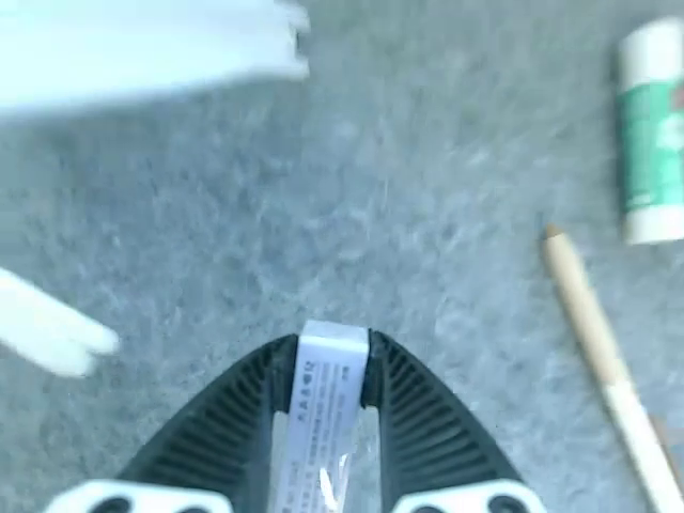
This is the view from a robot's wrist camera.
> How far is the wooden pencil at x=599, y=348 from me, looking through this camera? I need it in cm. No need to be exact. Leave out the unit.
20
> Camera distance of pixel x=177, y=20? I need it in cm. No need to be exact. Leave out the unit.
21
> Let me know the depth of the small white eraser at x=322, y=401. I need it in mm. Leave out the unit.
116
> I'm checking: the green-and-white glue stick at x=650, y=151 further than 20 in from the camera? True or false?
false
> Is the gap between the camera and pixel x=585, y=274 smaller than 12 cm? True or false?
false
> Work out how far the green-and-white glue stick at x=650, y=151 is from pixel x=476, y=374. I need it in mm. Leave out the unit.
115
